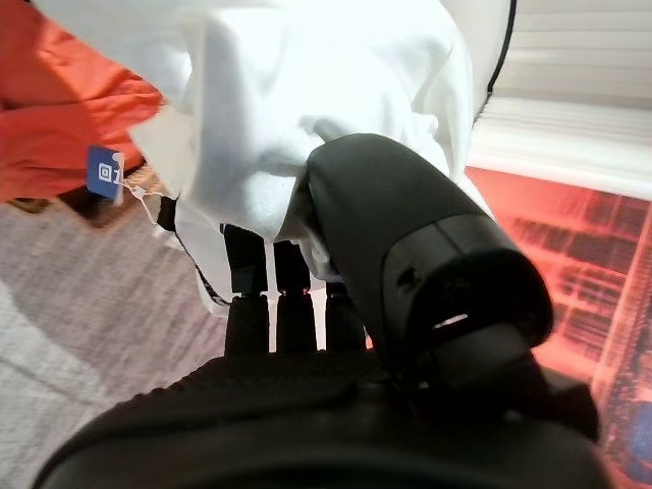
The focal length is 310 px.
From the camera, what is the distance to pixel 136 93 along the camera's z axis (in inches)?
18.06

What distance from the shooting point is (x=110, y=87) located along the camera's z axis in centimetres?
43.6

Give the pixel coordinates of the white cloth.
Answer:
(306, 92)

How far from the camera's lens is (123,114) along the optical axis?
18.06 inches

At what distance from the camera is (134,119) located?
1.541 feet

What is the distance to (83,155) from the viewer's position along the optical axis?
45.5 cm

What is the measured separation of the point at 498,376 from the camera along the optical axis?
5.2 centimetres
